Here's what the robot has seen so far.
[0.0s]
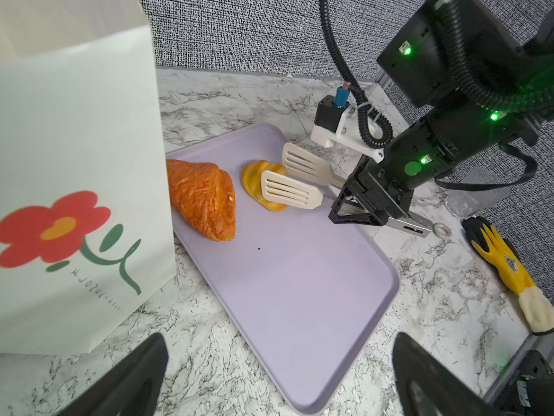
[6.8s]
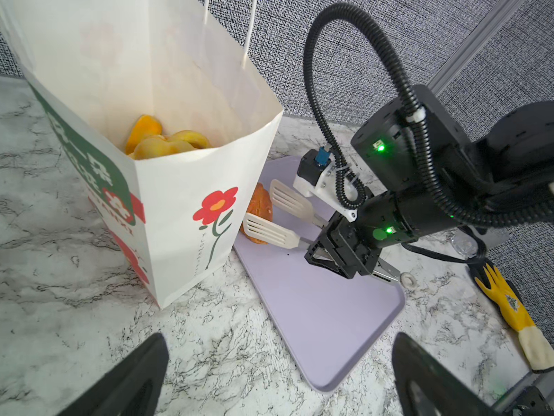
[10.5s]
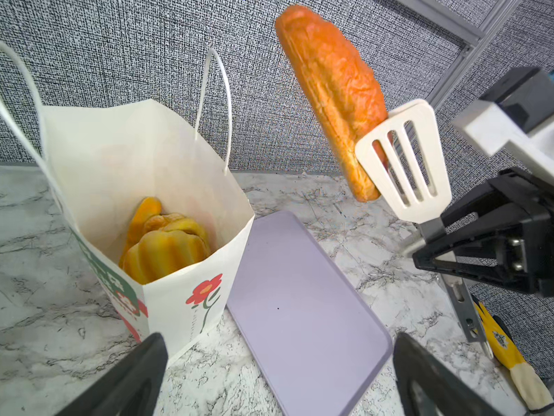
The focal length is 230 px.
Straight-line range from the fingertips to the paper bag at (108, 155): 308 millimetres.
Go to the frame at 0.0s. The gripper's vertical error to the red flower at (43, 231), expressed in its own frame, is 40 millimetres up.
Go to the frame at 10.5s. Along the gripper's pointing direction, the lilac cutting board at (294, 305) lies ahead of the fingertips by 277 millimetres.
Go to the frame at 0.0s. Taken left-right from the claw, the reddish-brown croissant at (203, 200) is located 94 millimetres to the left.
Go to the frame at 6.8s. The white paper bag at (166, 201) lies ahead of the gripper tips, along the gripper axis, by 68 millimetres.
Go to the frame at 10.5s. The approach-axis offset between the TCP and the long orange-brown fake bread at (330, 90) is 109 millimetres.
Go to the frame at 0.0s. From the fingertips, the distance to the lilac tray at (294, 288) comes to 248 millimetres.
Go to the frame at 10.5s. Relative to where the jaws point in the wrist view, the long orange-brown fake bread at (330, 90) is 86 millimetres up.
